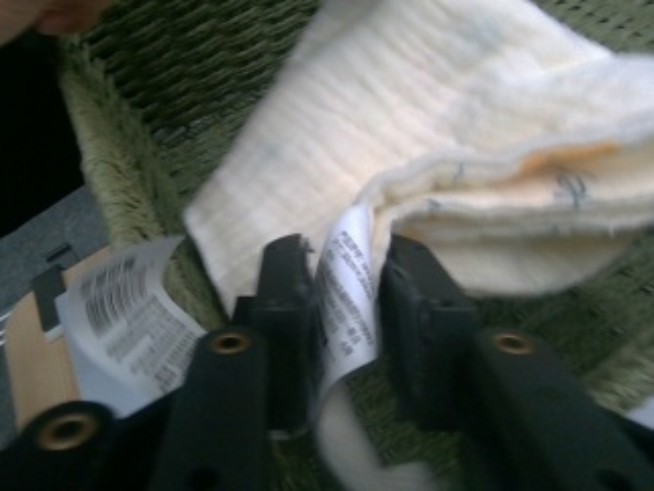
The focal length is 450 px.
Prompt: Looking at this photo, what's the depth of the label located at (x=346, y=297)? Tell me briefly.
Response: The depth is 88 millimetres.

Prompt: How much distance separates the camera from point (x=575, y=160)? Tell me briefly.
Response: Close to 107 millimetres.

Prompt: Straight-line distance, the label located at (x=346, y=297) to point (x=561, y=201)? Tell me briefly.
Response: ~55 millimetres

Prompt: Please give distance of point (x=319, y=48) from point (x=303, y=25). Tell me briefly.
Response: It comes to 138 millimetres.

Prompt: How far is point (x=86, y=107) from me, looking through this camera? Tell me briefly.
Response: Point (x=86, y=107) sits about 151 millimetres away.

